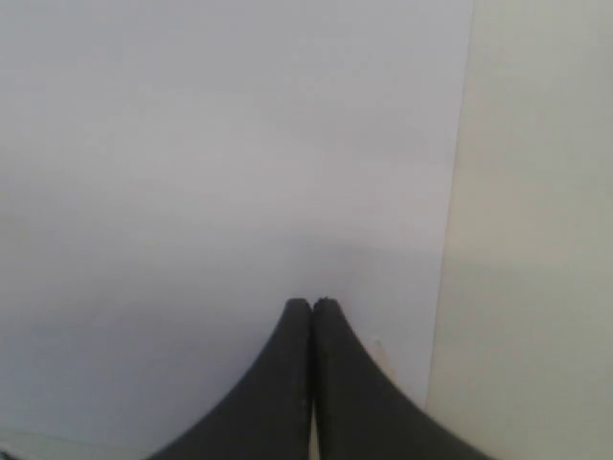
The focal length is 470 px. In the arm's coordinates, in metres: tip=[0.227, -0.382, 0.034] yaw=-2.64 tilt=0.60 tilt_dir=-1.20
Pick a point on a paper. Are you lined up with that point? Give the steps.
Paper: at (214, 162)
Spot straight below the gripper: (305, 333)
Error right in the image ≈ -0.028 m
Error up in the image ≈ 0.052 m
Image right, in the arm's axes = (cos(yaw), sin(yaw)) = (cos(-2.64), sin(-2.64)) = (-0.877, -0.481)
Image up, in the arm's axes = (-sin(yaw), cos(yaw)) = (0.481, -0.877)
Move = error right × image right + error up × image up = -0.028 × (-0.877, -0.481) + 0.052 × (0.481, -0.877) = (0.050, -0.032) m
Goal = tip + move = (0.227, -0.382) + (0.050, -0.032) = (0.277, -0.414) m
Length of the move = √(0.050² + (-0.032)²) = 0.059 m
Lined up (within 0.02 m)? 0.059 ≥ 0.02, so no
